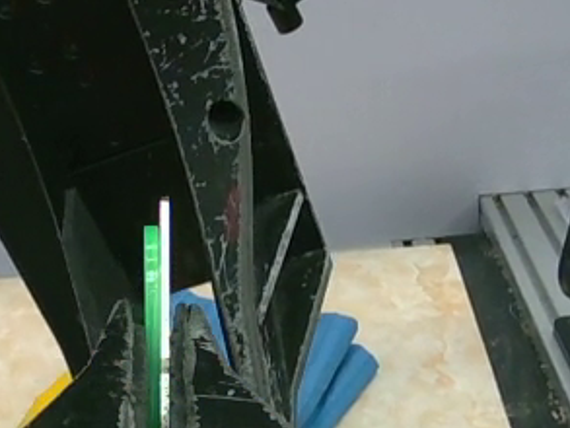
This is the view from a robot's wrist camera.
Say the depth of the point at (209, 141). (in m)

0.156 m.

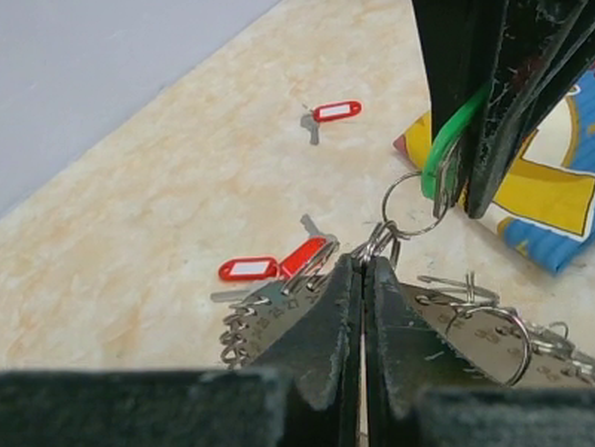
Say the depth of the point at (482, 222). (in m)

0.399 m.

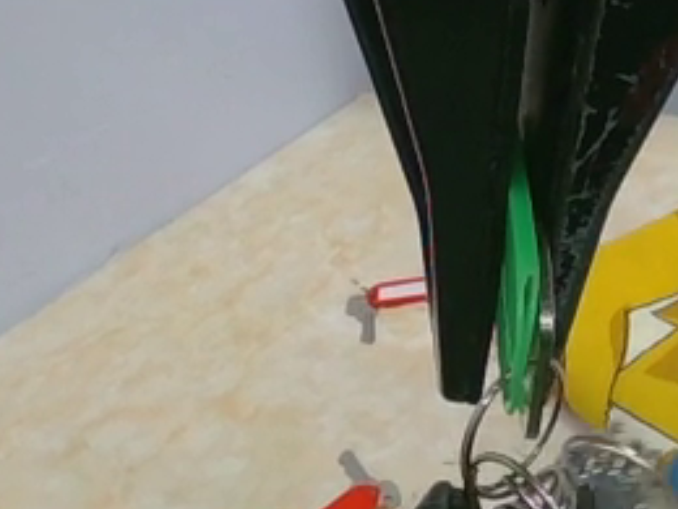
Say the depth of the point at (444, 332). (in m)

0.135 m.

